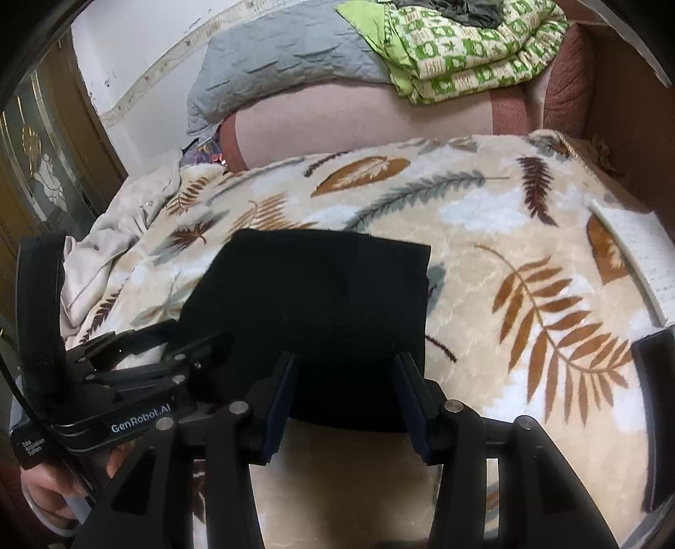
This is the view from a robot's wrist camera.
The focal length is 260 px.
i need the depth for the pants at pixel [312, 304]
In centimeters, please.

17.2

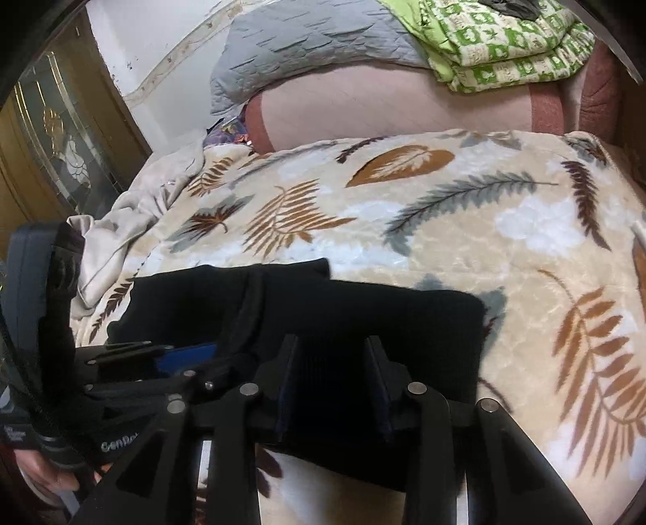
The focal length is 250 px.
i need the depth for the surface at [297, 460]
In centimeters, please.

13.0

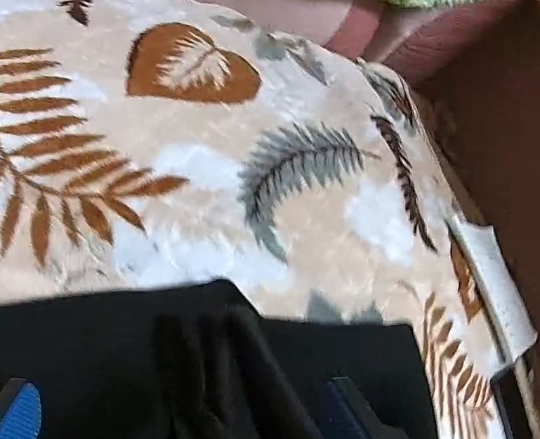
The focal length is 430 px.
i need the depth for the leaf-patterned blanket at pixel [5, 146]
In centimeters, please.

18.9

